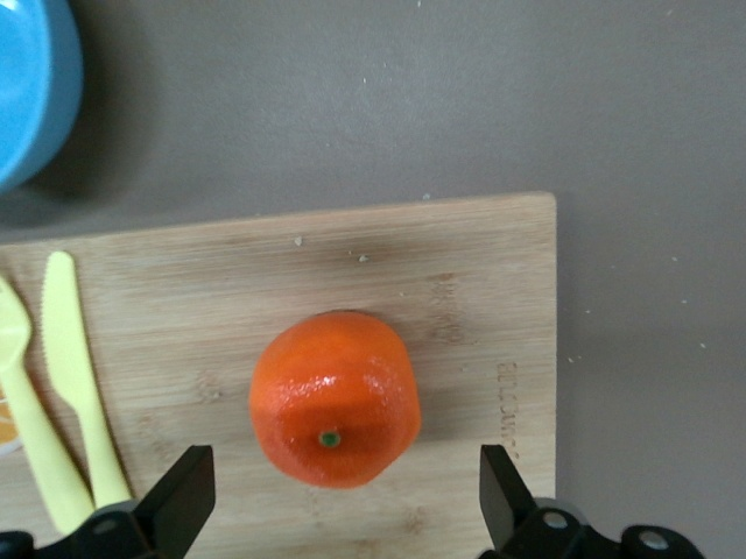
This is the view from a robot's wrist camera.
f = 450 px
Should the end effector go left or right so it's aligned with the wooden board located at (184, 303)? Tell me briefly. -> I'm going with left.
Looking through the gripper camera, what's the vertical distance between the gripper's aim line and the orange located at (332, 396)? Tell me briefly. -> Shift 0.7 inches up to line up.
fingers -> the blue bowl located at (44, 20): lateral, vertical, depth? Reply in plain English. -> To get to the blue bowl: 4.0 inches to the left, 6.0 inches up and 0.0 inches back.
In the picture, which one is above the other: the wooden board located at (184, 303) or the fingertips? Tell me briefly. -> The wooden board located at (184, 303) appears above the fingertips in the picture.
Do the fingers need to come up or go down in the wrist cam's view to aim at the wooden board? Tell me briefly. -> Move the hand up.
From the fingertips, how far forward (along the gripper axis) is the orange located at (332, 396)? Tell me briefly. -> 0.4 inches.
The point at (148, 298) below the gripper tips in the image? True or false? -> False.
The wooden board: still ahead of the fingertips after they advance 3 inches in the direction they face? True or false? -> false
